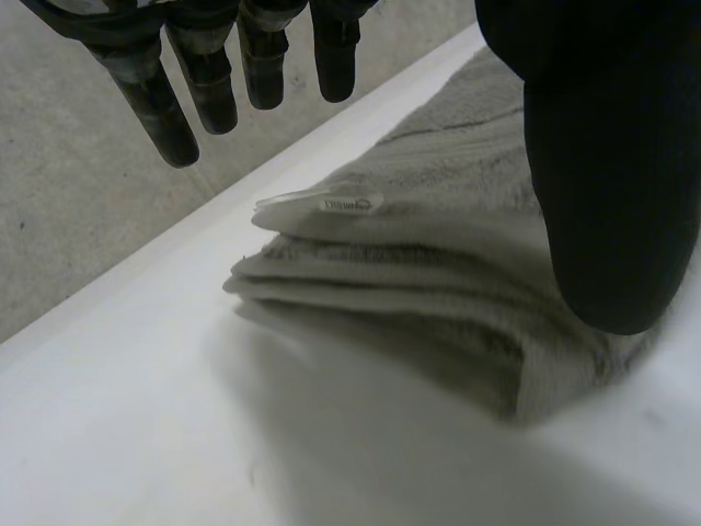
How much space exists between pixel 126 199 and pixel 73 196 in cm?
6.0

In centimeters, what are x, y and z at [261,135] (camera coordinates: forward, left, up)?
(65.5, 13.8, 20.0)

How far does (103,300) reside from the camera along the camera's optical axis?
454mm

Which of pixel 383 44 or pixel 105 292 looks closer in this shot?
pixel 105 292

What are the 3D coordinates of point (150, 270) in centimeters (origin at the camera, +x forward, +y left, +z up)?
(47.0, 22.0, -0.4)

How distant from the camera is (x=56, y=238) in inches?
21.13

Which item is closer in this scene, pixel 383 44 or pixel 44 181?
pixel 44 181

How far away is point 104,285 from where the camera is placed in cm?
51.5

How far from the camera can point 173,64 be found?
573mm

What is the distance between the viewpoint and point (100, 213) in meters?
0.558

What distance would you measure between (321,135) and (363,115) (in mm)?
68

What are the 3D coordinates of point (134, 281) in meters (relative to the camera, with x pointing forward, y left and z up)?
(0.463, 0.235, -0.016)

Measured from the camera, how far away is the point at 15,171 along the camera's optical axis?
50.5cm

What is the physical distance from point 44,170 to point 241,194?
23.5 cm

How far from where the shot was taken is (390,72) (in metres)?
0.757

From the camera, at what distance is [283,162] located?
61.3 cm

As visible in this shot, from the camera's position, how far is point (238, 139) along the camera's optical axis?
63.8 cm

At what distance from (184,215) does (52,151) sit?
0.171 metres

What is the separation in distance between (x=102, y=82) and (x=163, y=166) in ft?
0.395

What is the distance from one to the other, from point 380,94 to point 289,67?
0.149 m
